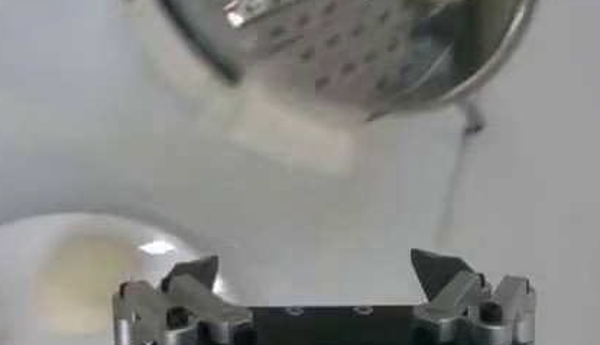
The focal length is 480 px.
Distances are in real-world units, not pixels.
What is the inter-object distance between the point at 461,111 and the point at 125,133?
413 millimetres

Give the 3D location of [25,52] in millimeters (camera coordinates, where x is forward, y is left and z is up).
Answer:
(393, 232, 101)

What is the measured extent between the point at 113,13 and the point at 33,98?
103 mm

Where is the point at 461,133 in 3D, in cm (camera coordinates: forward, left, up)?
(61.4, -20.9, 5.1)

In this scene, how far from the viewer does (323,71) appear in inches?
13.94

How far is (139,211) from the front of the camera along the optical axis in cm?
43.9

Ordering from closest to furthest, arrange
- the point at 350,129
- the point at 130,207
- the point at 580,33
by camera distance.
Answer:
1. the point at 130,207
2. the point at 350,129
3. the point at 580,33

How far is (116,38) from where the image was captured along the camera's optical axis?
16.74 inches

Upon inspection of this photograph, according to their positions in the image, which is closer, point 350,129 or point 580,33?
point 350,129

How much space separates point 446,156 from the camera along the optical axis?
603 millimetres

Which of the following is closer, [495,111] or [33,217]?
[33,217]

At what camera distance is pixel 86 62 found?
1.361 ft

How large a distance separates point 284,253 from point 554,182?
39.1 centimetres

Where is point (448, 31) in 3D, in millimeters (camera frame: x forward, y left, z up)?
(392, -124, 118)

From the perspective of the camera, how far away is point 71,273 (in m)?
0.407

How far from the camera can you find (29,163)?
39.8cm

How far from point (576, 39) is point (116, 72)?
1.819 feet

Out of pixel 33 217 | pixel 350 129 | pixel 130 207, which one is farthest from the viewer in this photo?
pixel 350 129

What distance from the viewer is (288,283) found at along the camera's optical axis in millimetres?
511

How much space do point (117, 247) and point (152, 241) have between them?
0.097 feet

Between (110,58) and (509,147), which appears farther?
(509,147)

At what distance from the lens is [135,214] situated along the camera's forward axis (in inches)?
17.25

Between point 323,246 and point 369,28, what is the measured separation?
0.831 ft
